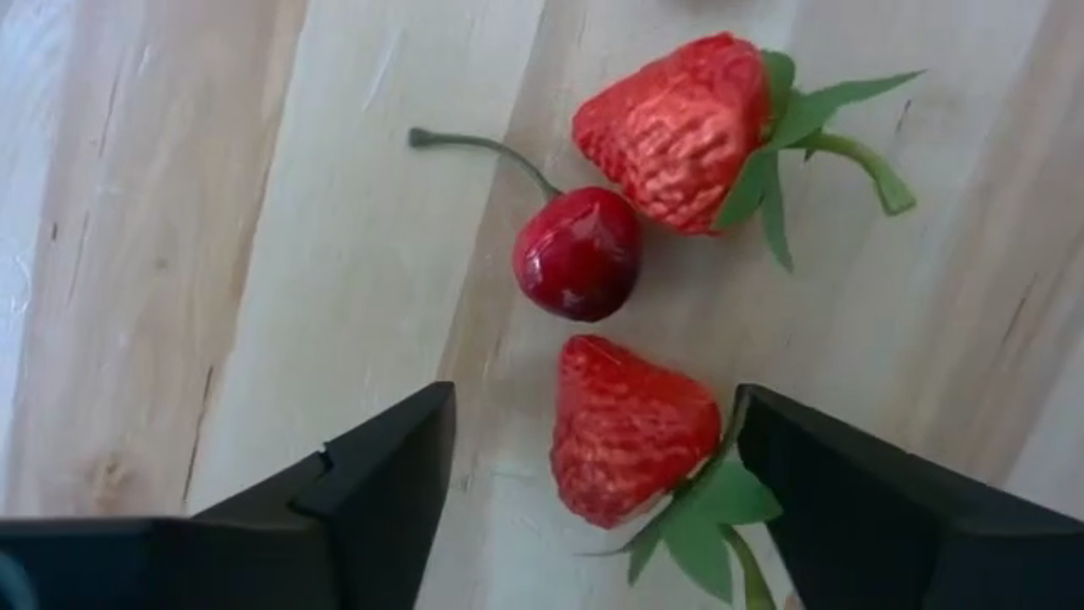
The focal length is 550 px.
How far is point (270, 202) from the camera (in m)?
0.11
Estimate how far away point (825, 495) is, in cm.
7.7
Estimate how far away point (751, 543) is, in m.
0.13
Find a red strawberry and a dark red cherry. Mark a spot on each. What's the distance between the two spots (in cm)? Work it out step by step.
Red strawberry: pixel (630, 431), depth ≈ 9.4 cm
Dark red cherry: pixel (578, 255), depth ≈ 9.8 cm
Gap in the image plane ≈ 3.2 cm
Depth gap = 9.8 - 9.4 = 0.4 cm
Straight-line distance = √(gap in the image plane² + depth gap²) = √(3.2² + 0.4²) = 3.2 cm
